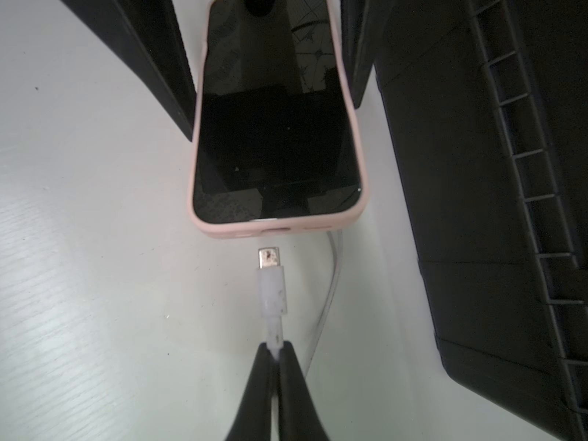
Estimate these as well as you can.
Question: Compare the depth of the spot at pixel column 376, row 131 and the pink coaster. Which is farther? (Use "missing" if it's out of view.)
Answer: missing

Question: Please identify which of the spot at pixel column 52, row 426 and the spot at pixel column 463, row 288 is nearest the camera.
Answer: The spot at pixel column 52, row 426, it seems.

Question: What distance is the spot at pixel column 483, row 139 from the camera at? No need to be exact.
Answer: 19 cm or so.

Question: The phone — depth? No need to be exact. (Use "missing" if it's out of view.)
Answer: Around 10 cm.

